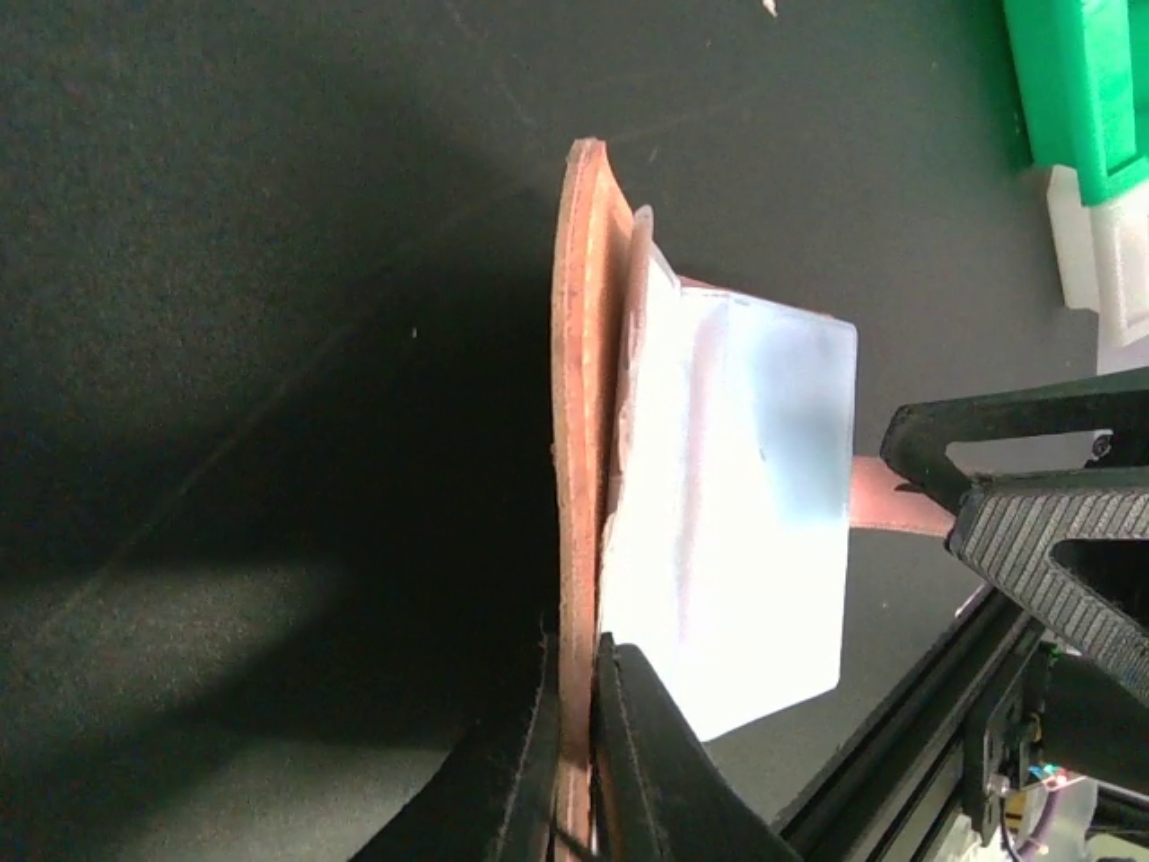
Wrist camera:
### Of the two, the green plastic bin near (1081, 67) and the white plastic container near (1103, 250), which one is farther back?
white plastic container

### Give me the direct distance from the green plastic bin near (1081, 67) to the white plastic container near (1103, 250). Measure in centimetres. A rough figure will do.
11

